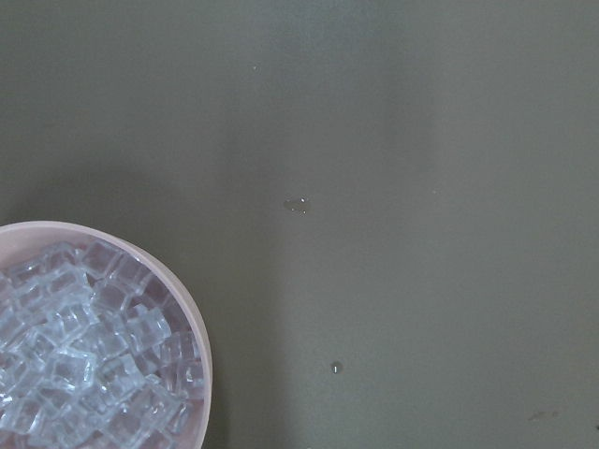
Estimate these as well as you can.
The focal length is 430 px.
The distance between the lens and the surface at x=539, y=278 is 34.6 centimetres.
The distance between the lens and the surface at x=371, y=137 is 34.9 centimetres.
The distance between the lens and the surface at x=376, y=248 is 35.0 centimetres.
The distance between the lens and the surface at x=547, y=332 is 34.6 centimetres.
